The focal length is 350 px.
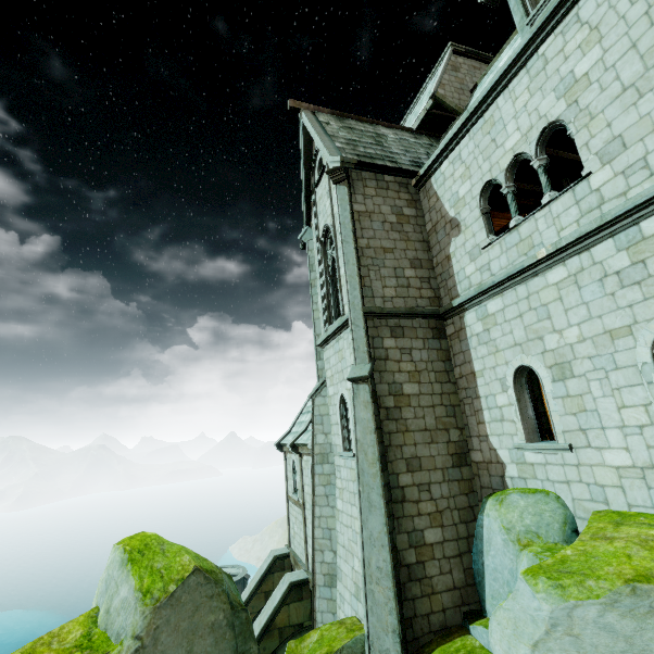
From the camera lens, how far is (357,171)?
1258 cm

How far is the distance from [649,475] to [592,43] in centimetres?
857

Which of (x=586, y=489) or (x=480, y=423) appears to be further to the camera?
(x=480, y=423)

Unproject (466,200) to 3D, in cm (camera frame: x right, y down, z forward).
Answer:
(430, -389, 1072)

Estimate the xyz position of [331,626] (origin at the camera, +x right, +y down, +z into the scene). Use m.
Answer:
(0.13, 7.89, 9.11)

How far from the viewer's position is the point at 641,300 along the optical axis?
6340 millimetres

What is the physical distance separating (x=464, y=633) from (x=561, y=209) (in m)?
9.85

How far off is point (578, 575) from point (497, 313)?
6159mm

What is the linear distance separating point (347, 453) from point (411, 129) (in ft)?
50.4

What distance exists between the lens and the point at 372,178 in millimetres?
12659

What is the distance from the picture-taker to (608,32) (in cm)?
694

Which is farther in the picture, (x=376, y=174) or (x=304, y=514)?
(x=304, y=514)

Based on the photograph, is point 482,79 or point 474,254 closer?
point 474,254

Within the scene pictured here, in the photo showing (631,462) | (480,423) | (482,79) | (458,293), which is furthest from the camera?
(482,79)

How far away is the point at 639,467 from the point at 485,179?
7815 millimetres

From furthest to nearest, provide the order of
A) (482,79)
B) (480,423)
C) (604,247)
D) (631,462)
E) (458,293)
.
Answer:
(482,79)
(458,293)
(480,423)
(604,247)
(631,462)

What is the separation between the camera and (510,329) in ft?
29.9

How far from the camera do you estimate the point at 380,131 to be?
15924mm

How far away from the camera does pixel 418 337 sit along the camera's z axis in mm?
11137

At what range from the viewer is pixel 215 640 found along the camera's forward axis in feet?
17.5

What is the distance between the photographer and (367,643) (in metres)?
7.89

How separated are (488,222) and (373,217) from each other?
148 inches

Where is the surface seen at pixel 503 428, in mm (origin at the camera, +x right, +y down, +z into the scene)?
(4718, 2714, 9262)
